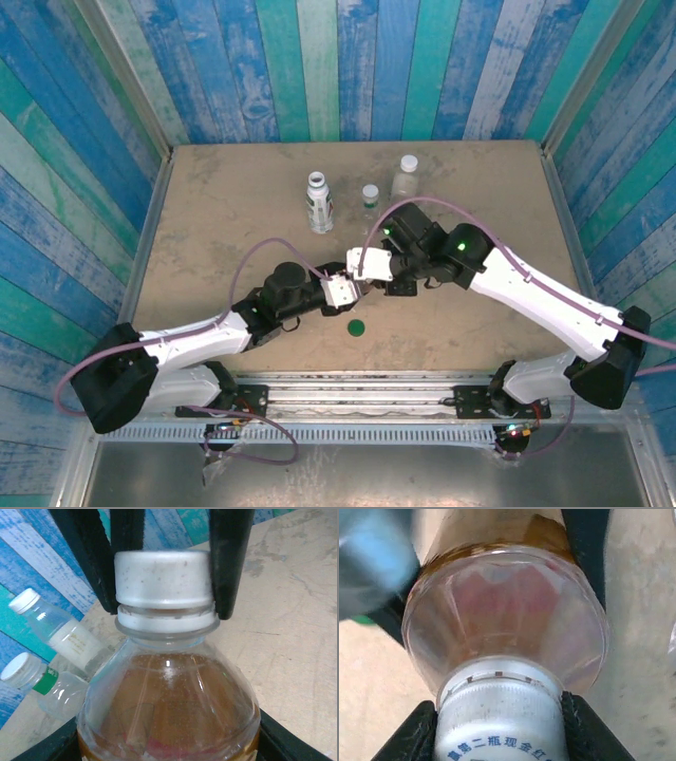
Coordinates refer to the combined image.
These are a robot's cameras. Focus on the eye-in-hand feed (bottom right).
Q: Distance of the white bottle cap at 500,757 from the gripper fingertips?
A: 0.019 m
